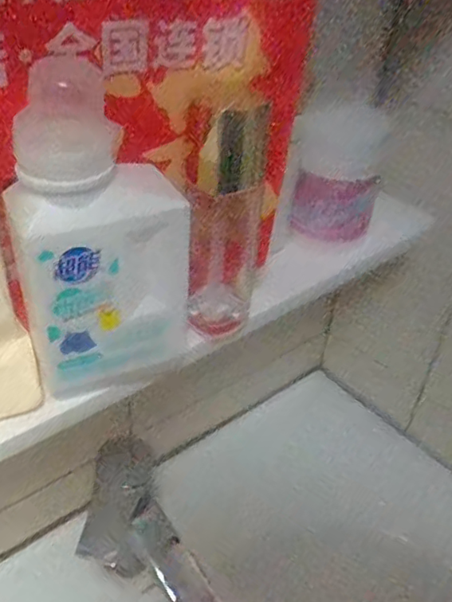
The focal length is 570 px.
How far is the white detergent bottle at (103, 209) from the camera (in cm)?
31.5
